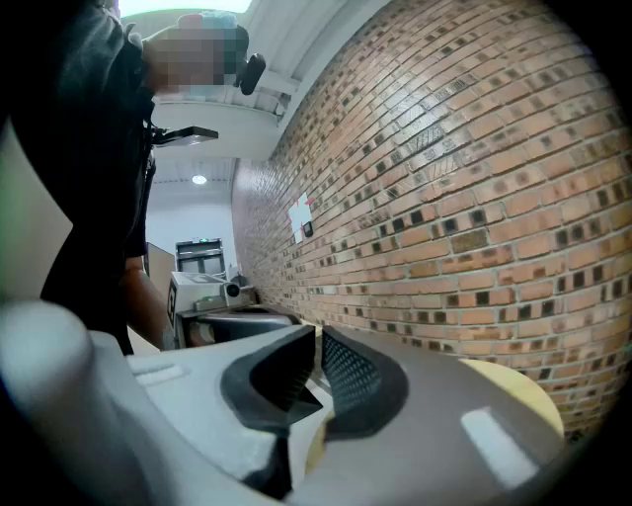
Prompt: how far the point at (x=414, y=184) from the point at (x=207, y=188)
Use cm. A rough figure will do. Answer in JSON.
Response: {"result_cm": 657}

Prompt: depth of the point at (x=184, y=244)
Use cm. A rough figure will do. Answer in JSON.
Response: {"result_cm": 437}

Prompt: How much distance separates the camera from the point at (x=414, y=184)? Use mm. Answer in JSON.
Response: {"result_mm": 454}

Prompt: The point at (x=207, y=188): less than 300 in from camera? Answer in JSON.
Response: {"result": true}

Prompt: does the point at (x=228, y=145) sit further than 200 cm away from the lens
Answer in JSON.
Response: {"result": false}

